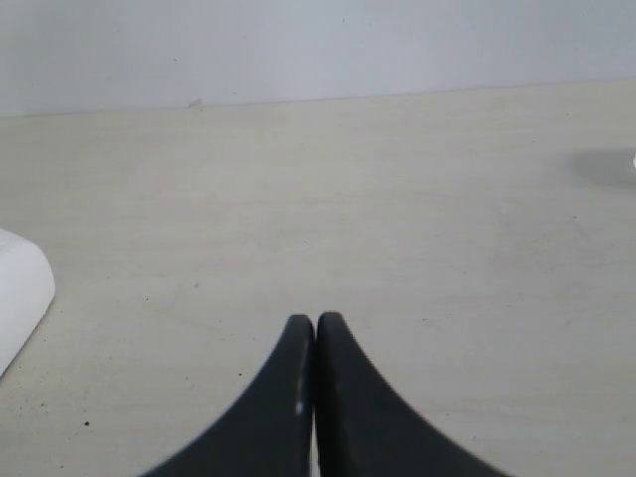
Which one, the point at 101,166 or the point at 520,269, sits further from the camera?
the point at 101,166

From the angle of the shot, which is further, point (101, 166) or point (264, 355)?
point (101, 166)

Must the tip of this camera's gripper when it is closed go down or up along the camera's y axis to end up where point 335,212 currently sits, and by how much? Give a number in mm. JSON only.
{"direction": "up", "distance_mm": 38}

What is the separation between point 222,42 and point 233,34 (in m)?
0.019

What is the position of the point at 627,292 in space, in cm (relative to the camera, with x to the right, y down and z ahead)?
(22.5, 5.4, 35.8)

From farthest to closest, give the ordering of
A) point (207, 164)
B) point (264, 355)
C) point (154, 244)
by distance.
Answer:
point (207, 164), point (154, 244), point (264, 355)

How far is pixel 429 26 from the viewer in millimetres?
622

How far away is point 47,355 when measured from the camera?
357mm

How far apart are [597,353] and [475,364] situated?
7.9cm

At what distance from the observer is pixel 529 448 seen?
0.272m

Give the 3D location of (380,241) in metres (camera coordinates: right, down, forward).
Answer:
(0.055, 0.021, 0.427)

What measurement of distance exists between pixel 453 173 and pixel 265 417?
0.467 meters

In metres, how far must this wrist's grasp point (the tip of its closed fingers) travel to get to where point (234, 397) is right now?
0.218

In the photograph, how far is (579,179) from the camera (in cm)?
48.2

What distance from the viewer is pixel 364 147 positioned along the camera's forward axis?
57.1 cm

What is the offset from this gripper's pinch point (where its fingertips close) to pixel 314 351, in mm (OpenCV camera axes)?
(0, -6, -23)

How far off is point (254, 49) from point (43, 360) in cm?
45.5

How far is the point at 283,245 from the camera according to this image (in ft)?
1.426

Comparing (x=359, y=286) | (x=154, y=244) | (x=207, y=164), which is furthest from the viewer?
(x=207, y=164)

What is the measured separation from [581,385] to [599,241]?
5.94 inches

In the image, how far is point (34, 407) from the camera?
0.322m

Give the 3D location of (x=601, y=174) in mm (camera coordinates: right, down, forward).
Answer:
(280, -43, 486)

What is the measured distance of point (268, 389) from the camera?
82 mm

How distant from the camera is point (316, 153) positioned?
0.569 metres

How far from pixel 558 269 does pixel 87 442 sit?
0.349 m

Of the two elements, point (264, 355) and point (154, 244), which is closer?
point (264, 355)

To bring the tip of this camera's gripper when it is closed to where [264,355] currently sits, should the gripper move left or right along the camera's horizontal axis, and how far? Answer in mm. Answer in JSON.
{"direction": "left", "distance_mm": 35}
